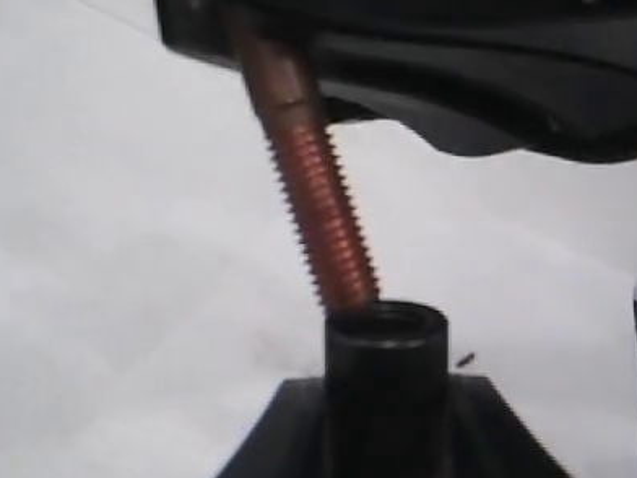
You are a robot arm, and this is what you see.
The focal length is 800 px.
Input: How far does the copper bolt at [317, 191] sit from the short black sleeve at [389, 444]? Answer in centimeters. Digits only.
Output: 3.6
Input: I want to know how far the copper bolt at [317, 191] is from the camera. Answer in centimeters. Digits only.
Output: 11.4
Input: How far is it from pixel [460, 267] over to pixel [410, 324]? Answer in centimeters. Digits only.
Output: 49.4
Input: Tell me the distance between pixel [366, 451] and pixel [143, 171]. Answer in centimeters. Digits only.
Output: 46.2
